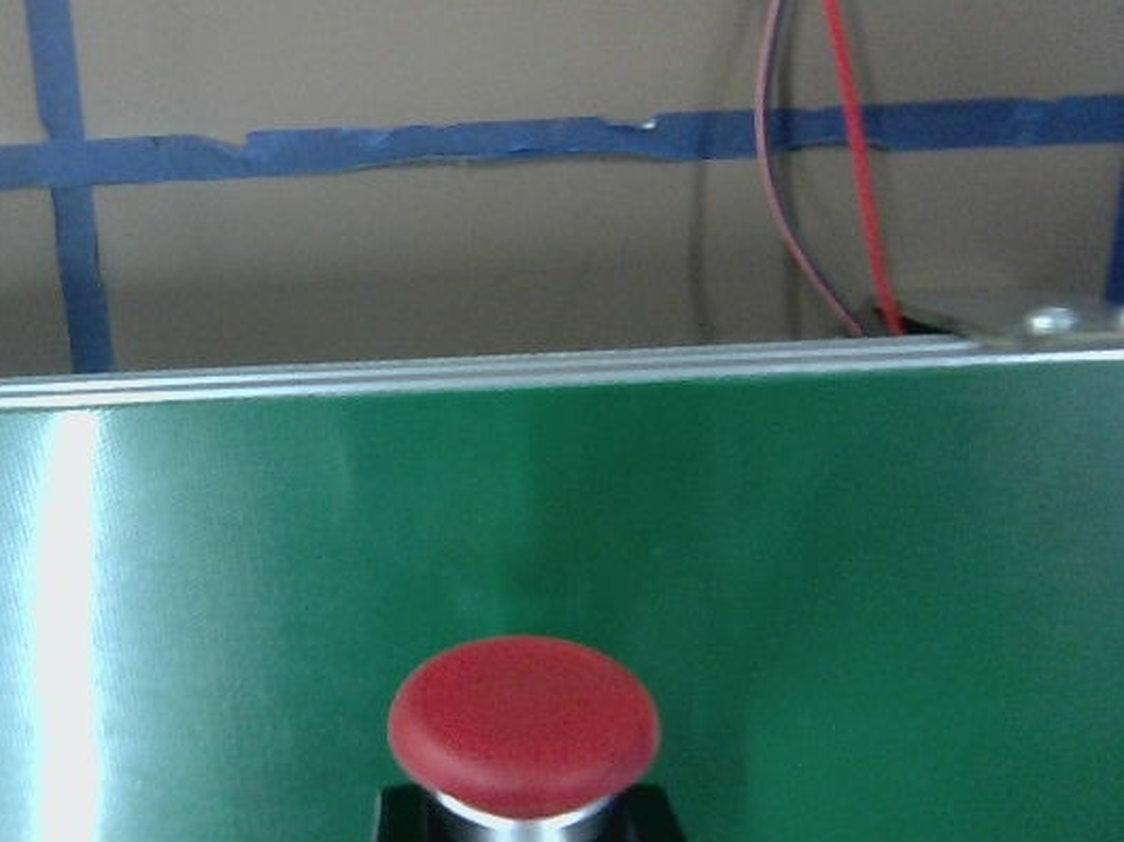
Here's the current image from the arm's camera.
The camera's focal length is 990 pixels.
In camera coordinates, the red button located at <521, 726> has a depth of 5.7 inches.
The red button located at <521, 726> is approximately 1.6 inches in width.
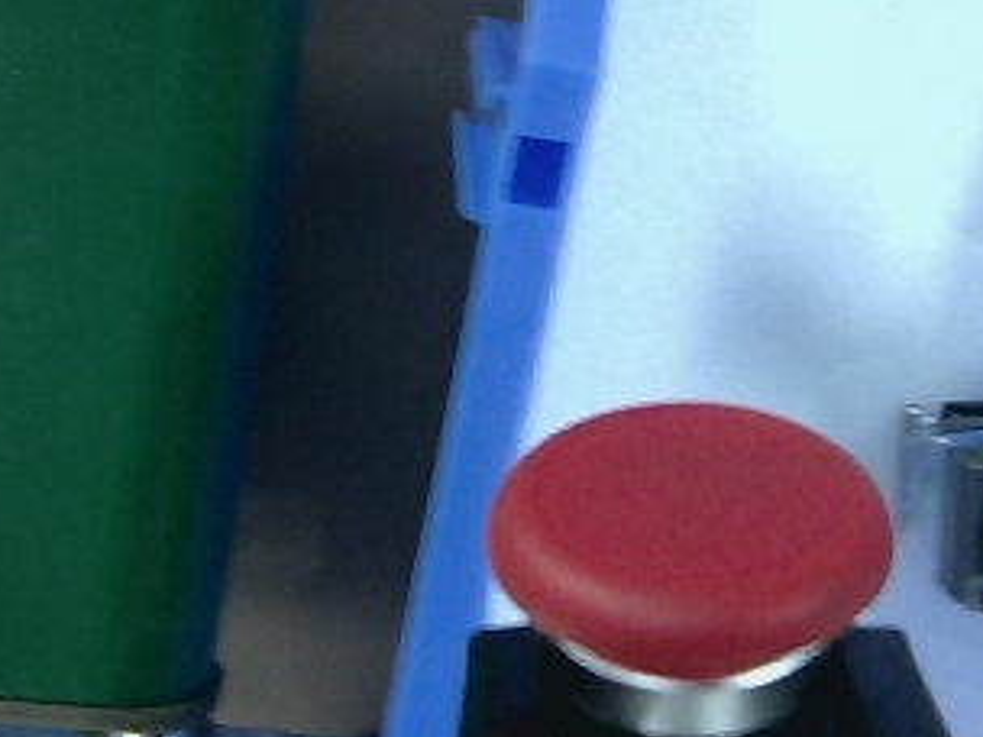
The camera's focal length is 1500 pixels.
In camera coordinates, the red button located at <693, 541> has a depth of 5.9 inches.
